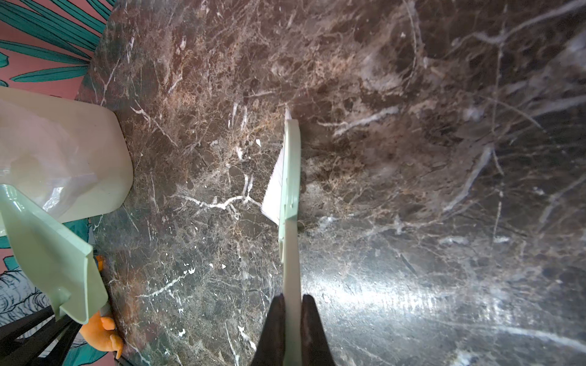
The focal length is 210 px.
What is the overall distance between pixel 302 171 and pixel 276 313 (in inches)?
4.91

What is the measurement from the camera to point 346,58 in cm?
15.5

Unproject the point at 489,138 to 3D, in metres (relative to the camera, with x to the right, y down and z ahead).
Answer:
(0.112, -0.028, 0.116)

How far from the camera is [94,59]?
45.6cm

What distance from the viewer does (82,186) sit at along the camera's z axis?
31.0 centimetres

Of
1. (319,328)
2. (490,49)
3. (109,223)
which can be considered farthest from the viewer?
(109,223)

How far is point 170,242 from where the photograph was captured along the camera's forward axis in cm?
35.5

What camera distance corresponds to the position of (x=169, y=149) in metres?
0.319

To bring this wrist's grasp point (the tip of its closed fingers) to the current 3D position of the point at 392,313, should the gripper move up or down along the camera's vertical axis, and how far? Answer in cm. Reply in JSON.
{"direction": "down", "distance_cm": 3.8}

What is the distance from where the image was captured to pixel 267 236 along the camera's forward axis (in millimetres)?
223

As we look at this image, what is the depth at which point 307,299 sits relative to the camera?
8.8cm

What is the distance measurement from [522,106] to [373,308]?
15.2cm

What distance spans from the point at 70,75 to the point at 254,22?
0.656 metres

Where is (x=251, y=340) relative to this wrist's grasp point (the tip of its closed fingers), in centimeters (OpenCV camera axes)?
(-4.9, 12.8, 16.6)

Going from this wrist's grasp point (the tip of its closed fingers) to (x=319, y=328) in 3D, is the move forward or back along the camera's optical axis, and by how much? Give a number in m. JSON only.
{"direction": "back", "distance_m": 0.021}

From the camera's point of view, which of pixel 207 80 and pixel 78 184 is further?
pixel 78 184

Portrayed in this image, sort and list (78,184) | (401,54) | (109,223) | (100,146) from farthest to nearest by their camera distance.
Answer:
(109,223), (100,146), (78,184), (401,54)

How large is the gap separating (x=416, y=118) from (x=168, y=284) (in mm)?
443

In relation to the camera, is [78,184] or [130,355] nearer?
[78,184]

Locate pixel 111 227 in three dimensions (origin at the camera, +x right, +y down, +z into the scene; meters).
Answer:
(-0.464, 0.091, 0.532)

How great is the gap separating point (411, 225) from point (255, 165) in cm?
15.3

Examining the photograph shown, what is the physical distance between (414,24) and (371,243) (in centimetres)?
14.1

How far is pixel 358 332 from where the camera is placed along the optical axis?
17.5cm

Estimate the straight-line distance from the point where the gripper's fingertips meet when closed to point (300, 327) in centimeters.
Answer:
1.7

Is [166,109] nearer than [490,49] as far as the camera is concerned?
No

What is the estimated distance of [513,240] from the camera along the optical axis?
11.6cm

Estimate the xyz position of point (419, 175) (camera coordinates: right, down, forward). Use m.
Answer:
(0.086, -0.009, 0.137)
